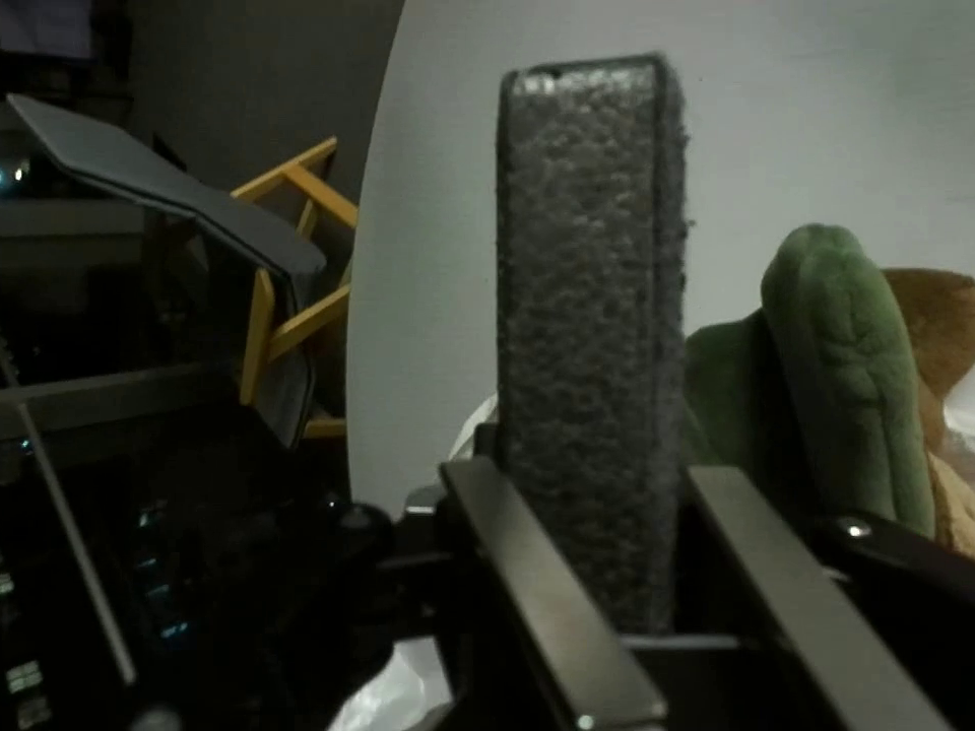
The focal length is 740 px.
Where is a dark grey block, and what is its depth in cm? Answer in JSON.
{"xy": [589, 128], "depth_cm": 11.0}
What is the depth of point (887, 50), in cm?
22.9
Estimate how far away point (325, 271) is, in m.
1.960
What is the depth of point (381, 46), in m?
2.047
